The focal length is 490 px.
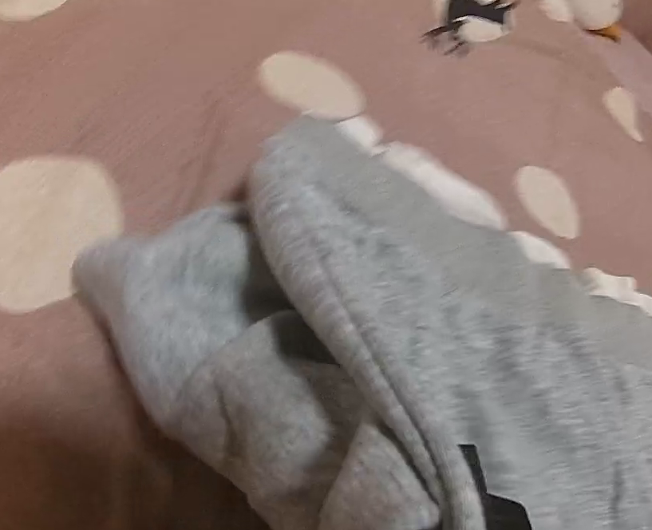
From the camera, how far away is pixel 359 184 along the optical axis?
0.207 metres

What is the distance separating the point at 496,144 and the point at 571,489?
0.274m

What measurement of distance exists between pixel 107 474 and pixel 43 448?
2.1 centimetres

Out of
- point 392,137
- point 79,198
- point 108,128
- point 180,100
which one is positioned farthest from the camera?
point 392,137

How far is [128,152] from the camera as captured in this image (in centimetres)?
20.0

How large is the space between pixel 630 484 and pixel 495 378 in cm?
9.4

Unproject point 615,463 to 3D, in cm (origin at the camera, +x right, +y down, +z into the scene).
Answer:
(13.0, 8.9, 18.1)

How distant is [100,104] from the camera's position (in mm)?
208

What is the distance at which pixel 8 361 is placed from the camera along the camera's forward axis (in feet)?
0.423

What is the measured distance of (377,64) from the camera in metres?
0.334

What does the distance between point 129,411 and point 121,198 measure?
8.7 cm

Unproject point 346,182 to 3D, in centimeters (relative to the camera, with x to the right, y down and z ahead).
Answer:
(0.8, -3.5, 20.4)

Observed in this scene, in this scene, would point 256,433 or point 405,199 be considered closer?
point 256,433

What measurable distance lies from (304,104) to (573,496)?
9.75 inches

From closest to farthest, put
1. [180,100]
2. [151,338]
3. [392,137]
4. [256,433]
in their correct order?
[256,433] < [151,338] < [180,100] < [392,137]

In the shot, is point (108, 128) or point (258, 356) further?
point (108, 128)

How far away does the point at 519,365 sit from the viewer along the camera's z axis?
189 millimetres

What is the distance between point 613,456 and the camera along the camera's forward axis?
0.595ft

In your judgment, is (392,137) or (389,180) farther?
(392,137)

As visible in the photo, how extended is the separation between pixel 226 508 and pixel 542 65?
42.0 centimetres

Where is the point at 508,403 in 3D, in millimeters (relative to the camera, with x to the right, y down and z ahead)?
(72, 54, 178)

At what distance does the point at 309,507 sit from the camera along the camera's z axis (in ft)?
0.273

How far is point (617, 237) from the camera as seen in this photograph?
385 millimetres
